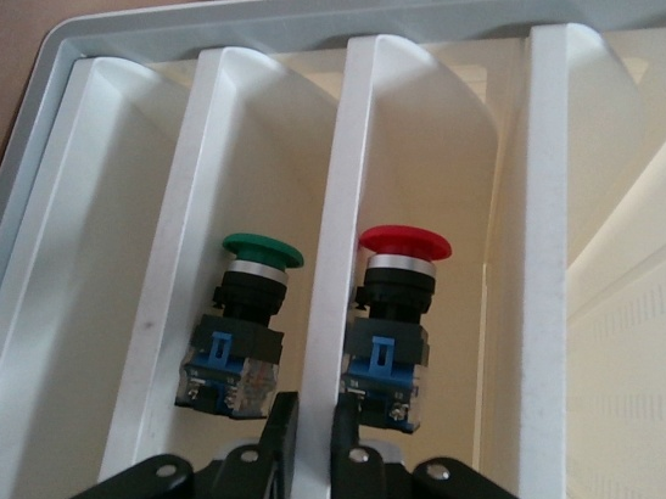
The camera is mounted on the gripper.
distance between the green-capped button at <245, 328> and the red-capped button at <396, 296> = 2.5 inches
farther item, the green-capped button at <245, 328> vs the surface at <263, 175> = the surface at <263, 175>
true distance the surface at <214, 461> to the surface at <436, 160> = 7.3 inches
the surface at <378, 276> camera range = 7.2 inches
